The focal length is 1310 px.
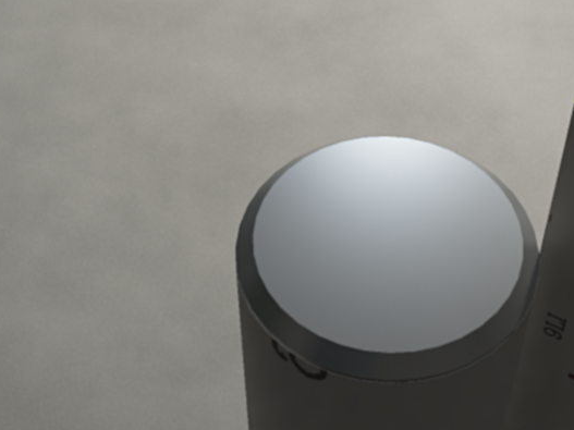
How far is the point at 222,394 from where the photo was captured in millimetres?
398

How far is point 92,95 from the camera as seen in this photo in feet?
1.561

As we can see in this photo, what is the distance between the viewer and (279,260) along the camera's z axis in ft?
0.909

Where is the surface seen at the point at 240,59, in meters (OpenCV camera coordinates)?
(-0.017, -0.058, 0.486)

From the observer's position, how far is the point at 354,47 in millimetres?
489

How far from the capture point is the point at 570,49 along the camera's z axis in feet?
1.597

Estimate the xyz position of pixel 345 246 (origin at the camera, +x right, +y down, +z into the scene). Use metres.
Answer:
(0.013, 0.007, 0.279)

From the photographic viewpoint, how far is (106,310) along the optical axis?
0.417m

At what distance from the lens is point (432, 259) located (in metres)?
0.277

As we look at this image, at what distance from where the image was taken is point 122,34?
49.5cm
